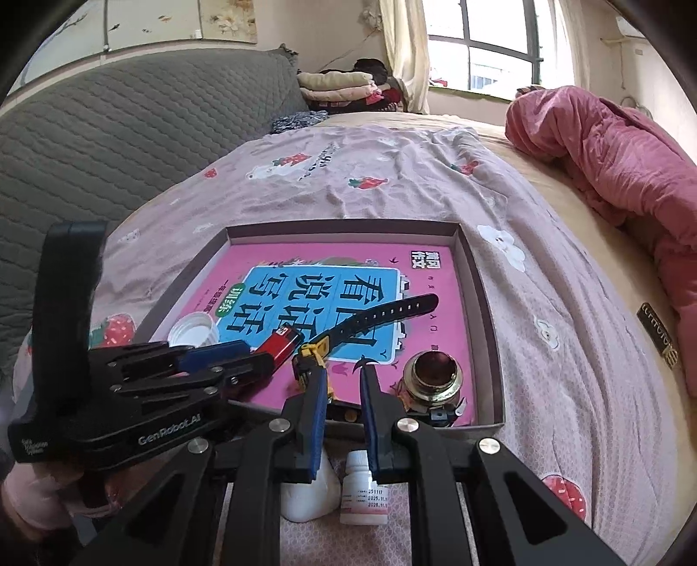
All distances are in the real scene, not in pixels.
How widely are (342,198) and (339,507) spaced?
405 millimetres

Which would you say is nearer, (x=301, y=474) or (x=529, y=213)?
(x=301, y=474)

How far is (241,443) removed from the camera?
6.9 cm

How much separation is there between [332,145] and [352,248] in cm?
52.3

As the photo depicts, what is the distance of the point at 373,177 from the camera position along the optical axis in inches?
18.40

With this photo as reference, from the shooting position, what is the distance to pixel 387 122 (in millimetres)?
1031

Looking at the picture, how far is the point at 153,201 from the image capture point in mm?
557

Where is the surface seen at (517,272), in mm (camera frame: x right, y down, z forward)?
(190, -35, 251)

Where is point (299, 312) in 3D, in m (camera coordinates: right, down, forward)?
(-0.042, 0.007, 0.237)

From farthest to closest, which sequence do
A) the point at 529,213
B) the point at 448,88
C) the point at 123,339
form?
the point at 448,88 → the point at 529,213 → the point at 123,339

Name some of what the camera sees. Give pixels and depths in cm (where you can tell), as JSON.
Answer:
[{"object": "watch", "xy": [344, 335], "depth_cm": 19.6}, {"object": "grey headboard", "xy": [109, 144]}, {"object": "jar", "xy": [433, 378], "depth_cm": 14.1}, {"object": "lighter", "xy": [283, 343], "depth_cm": 20.0}]

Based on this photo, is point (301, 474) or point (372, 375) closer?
point (301, 474)

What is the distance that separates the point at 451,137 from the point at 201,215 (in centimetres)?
70.9

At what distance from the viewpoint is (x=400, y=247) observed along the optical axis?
11.52 inches

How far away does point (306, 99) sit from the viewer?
4.690ft

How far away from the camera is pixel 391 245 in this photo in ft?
0.98

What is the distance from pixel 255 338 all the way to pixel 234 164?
25.36 inches

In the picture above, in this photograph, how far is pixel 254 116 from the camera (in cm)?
99.2
